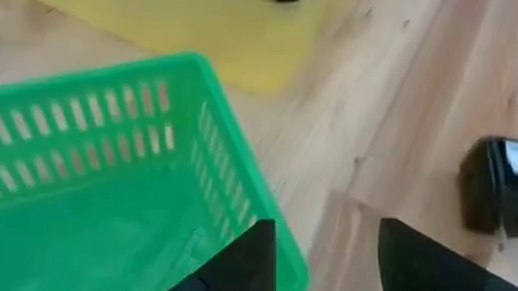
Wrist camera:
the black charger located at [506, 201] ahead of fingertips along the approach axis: 8.5 cm
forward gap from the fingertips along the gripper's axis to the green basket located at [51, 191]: 8.6 cm
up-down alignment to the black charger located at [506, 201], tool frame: Down 2.9 cm
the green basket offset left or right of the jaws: Left 11.9 cm
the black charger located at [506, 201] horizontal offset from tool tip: Right 8.6 cm
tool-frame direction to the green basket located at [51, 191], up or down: Down
